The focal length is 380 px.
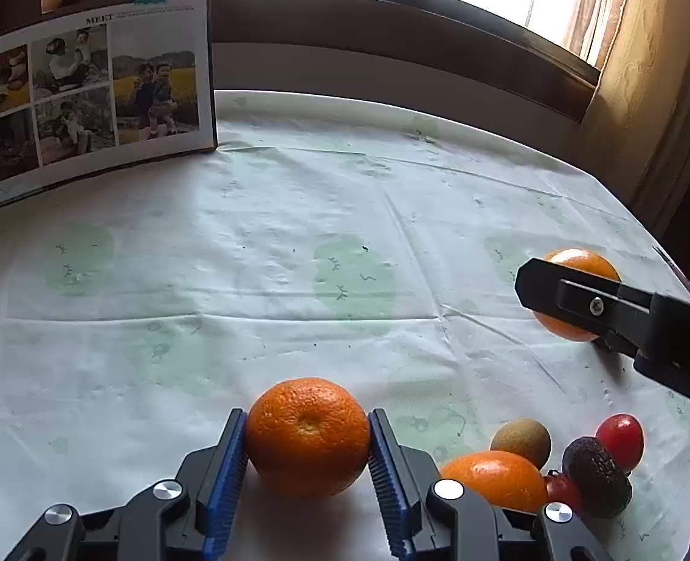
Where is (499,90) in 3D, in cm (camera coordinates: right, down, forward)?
(33.4, -41.1, 67.6)

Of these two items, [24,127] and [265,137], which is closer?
[24,127]

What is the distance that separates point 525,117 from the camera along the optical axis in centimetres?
71.9

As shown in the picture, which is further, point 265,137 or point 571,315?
point 265,137

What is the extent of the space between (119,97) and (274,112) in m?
0.165

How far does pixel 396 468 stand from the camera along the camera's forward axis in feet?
0.270

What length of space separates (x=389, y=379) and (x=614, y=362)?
0.167 meters

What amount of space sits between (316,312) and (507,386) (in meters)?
0.100

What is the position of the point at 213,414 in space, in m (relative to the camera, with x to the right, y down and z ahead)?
(-0.048, 0.049, 0.126)

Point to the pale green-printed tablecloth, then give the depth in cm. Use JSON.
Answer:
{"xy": [186, 306], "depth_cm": 16.2}

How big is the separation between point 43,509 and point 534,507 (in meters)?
0.166

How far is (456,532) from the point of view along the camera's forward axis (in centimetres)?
5.8

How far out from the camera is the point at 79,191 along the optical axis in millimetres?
221

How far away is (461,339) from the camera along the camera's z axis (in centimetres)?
18.1

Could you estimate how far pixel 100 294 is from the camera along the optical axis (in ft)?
0.511

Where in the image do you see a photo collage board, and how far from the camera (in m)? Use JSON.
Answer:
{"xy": [53, 110], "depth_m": 0.199}

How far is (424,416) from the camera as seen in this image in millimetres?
144

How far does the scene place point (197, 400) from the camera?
0.128 metres

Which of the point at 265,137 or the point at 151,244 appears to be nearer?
the point at 151,244
